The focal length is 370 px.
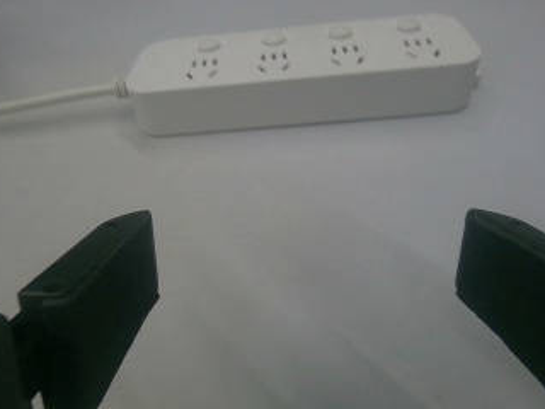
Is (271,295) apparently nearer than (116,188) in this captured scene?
Yes

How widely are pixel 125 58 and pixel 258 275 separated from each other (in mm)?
245

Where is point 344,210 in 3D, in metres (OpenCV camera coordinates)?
(0.034, 0.003, 0.175)

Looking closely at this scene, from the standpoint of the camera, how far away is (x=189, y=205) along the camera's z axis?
18.6cm

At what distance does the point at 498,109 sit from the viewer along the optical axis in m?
0.22

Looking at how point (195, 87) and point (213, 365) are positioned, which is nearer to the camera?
point (213, 365)

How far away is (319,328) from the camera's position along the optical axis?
13.8 cm

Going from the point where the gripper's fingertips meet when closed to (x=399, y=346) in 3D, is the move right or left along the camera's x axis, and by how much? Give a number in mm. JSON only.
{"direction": "right", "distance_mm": 38}

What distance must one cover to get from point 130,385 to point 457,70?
210 millimetres

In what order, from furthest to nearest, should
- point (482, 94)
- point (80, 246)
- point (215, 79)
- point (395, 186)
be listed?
point (482, 94), point (215, 79), point (395, 186), point (80, 246)

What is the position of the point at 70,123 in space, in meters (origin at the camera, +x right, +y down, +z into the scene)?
(-0.136, -0.055, 0.247)

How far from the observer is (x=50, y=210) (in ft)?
0.63

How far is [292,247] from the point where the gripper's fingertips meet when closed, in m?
0.05

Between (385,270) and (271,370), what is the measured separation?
0.06 meters

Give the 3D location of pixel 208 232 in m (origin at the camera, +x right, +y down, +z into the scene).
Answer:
(-0.030, 0.013, 0.173)

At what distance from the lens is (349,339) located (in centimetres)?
13.4

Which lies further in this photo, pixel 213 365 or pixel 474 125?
pixel 474 125

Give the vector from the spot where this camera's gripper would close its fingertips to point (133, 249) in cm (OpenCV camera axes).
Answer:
(-3.8, 0.3, -3.2)

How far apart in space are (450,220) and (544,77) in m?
0.14

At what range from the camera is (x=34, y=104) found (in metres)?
0.24

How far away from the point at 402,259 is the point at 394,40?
0.14 meters

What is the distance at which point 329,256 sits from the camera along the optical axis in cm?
15.8

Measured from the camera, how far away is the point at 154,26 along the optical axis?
34.8cm

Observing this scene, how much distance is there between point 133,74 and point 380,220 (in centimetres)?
16.5

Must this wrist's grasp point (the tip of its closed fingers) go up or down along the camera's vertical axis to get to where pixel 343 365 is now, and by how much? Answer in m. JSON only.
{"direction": "down", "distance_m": 0.049}

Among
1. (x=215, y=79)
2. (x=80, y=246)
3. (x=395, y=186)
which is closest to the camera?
(x=80, y=246)

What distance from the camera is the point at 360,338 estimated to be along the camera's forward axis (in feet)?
0.44
